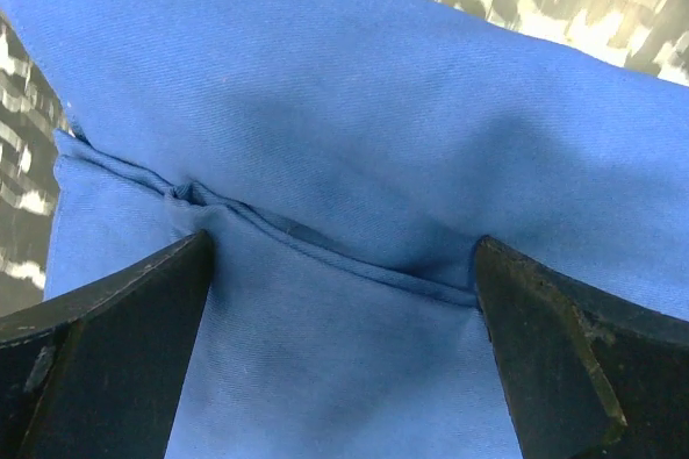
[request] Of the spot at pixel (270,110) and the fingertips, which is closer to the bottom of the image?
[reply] the fingertips
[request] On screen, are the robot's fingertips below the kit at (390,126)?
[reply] yes
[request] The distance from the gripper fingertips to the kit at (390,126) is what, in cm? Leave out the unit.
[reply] 4.3
